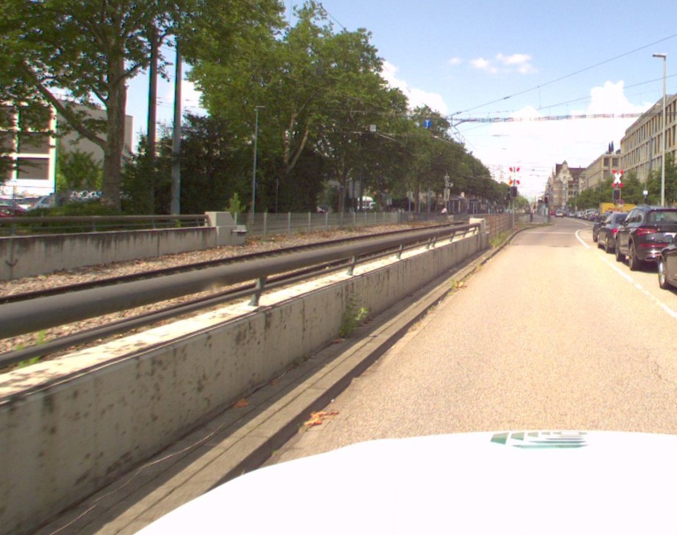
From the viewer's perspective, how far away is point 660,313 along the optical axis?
25.2 ft

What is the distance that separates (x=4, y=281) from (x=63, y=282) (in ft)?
3.61

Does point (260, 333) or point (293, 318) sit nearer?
point (260, 333)

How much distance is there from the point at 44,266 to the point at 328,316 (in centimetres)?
1144

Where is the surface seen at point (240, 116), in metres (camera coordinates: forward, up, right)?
(48.68, 11.29, -6.81)

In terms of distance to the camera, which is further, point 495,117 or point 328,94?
point 328,94

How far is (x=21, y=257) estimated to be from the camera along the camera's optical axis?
1553cm

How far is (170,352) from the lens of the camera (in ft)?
13.3

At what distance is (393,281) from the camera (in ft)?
29.3

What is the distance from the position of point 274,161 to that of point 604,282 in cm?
4484

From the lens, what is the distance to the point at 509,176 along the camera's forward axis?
4126 centimetres

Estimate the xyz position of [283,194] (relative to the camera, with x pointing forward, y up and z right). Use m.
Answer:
(54.03, 6.18, -4.11)

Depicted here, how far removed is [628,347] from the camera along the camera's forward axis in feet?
19.5

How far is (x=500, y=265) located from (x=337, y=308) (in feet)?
31.6

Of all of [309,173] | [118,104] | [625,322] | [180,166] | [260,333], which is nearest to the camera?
[260,333]

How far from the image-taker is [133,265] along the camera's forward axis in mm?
18105

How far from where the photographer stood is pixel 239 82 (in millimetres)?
47920

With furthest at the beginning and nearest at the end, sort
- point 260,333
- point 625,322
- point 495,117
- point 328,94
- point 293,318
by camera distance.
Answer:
point 328,94 → point 495,117 → point 625,322 → point 293,318 → point 260,333

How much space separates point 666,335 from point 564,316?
1741 mm

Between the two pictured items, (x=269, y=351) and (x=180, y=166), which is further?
(x=180, y=166)

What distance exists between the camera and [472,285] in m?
11.3

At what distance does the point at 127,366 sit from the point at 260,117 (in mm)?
50326

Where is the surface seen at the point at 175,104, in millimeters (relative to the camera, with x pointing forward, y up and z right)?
(40103, 9786, -9233)
